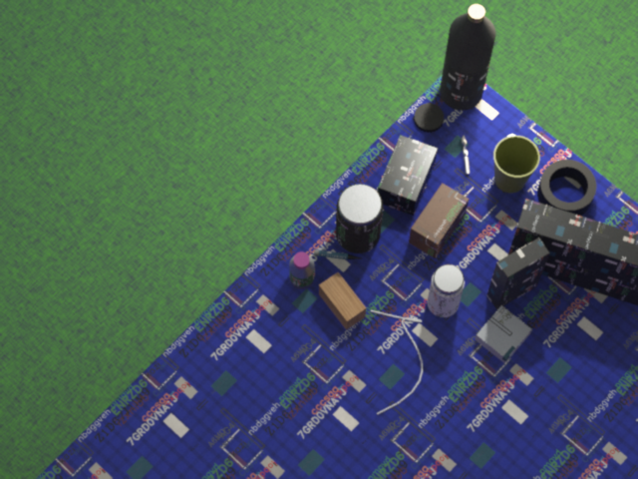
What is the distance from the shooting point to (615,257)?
273.6 centimetres

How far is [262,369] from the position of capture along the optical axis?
111.90 inches

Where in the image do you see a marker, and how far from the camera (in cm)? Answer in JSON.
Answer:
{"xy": [335, 254], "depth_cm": 291.8}

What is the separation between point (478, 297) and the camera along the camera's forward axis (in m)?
2.90

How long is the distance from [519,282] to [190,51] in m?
1.41

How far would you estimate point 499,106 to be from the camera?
10.018 feet

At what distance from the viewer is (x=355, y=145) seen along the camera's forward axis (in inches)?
149.20

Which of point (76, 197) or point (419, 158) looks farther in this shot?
point (76, 197)

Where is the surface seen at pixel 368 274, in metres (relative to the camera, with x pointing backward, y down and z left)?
(-2.915, 0.068, -0.095)

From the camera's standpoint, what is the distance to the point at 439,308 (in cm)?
283.9

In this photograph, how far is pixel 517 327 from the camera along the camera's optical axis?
2846 millimetres

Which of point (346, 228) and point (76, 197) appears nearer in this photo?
point (346, 228)

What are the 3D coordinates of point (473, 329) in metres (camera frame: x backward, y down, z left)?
(-2.873, 0.171, -0.292)

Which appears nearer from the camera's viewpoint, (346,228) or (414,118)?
(346,228)

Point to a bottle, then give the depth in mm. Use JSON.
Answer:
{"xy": [467, 59], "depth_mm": 2857}

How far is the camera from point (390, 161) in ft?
9.61

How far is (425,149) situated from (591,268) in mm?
399

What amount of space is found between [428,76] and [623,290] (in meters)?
1.17

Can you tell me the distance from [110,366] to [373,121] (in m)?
0.90
